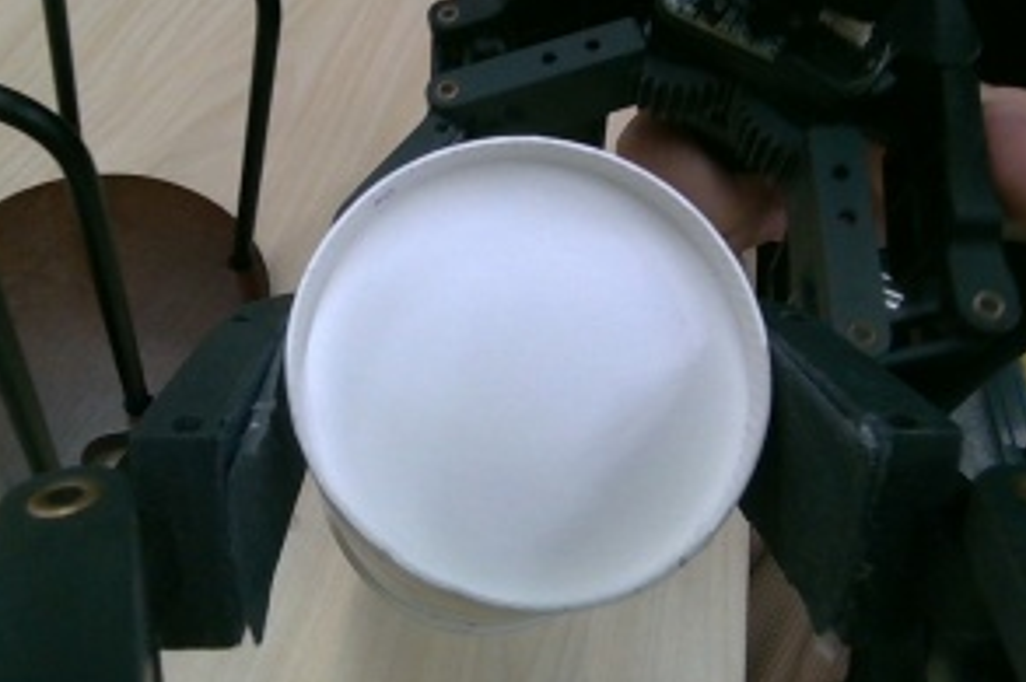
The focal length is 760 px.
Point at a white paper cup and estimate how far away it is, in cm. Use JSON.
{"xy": [527, 344], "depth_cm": 8.3}
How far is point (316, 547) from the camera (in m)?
0.23
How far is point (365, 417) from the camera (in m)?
0.08
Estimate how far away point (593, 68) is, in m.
0.16
